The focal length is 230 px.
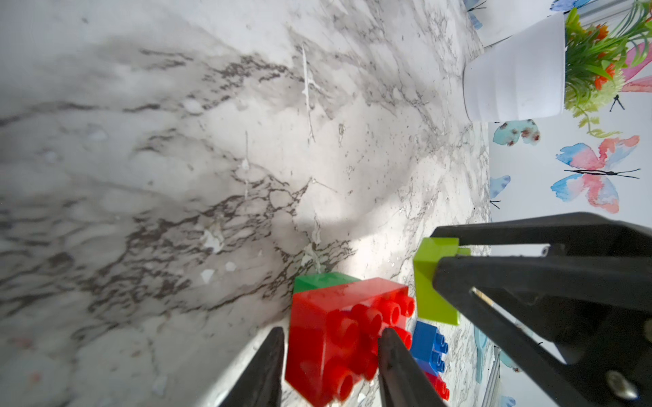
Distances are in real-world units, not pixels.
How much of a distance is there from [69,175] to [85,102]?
0.066 ft

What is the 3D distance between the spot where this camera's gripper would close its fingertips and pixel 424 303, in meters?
0.050

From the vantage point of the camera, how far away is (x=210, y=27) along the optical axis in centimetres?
9.1

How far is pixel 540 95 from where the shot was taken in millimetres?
315

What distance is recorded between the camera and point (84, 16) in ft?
0.216

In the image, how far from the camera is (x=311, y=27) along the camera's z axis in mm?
130

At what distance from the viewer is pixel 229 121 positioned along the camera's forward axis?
0.313ft

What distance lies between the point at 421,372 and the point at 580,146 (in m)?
0.704

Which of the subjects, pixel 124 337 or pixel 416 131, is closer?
pixel 124 337

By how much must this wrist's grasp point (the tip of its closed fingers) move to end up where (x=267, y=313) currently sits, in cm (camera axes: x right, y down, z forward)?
(-2.9, -0.4, 1.2)

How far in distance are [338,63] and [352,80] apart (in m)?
0.015

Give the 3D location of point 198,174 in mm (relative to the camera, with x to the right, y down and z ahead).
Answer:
(-50, -12, 87)

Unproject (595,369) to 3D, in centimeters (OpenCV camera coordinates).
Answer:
(10.5, 6.0, 9.0)

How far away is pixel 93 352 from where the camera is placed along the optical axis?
66mm

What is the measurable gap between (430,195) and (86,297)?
27.2 cm

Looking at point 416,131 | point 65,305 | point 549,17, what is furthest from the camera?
point 549,17

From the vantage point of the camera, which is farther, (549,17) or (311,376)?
(549,17)

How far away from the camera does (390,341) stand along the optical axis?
0.083m

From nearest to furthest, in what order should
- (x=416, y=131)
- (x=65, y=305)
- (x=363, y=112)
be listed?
(x=65, y=305) → (x=363, y=112) → (x=416, y=131)

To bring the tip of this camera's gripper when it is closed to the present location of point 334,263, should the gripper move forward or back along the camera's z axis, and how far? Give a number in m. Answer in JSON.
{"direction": "forward", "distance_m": 0.047}

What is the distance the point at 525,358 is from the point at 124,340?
0.140 m

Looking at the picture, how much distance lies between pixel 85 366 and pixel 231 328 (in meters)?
0.042

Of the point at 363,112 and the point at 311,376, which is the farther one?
the point at 363,112

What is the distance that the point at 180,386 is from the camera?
0.267 ft

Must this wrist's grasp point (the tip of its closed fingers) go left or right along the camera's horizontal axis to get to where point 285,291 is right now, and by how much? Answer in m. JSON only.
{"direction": "left", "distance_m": 0.022}

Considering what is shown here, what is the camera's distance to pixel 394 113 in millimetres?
200

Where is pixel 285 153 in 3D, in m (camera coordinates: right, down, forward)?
(-0.022, -0.026, 0.116)
